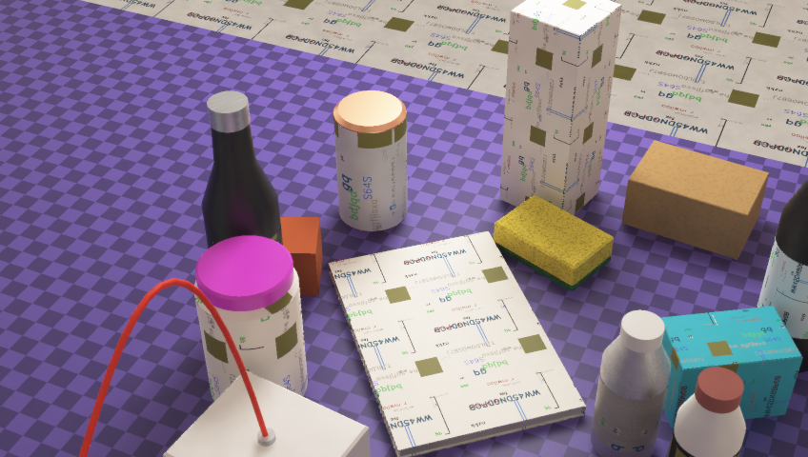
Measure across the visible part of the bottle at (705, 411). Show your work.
Actual span ≈ 4.2 cm
Endpoints: (677, 411), (740, 411)
Span in pixels = 740 - 677 = 63 px
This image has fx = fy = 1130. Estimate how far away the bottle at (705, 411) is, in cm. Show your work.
Depth = focal length · actual span / span in pixels = 1130 · 4.2 / 63 = 75.3 cm
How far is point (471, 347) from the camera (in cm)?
94.2
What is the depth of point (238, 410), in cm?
81.2
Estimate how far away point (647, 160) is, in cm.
107.2
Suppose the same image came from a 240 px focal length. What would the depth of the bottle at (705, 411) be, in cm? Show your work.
Depth = focal length · actual span / span in pixels = 240 · 4.2 / 63 = 16.0 cm
